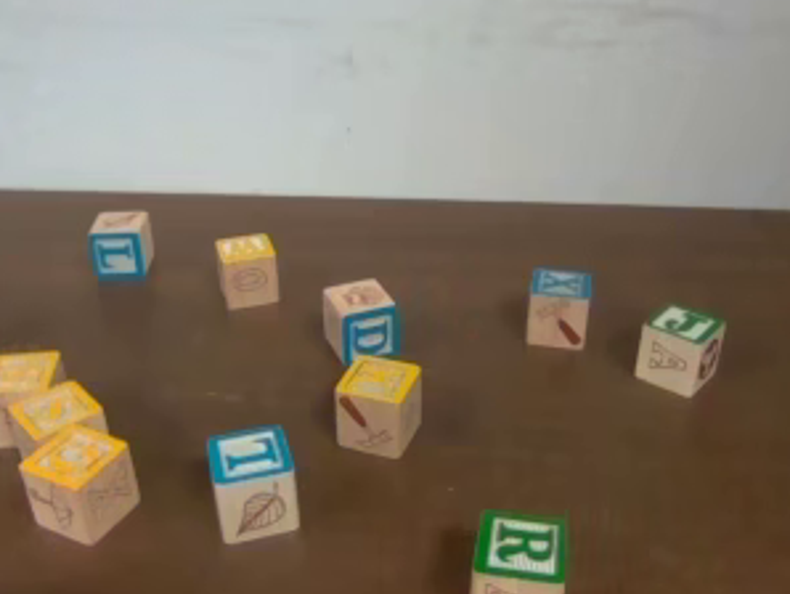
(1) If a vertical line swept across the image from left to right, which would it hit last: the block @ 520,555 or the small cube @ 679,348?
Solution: The small cube
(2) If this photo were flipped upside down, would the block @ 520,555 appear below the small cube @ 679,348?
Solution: No
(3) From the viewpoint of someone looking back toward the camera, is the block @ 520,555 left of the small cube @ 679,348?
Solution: No
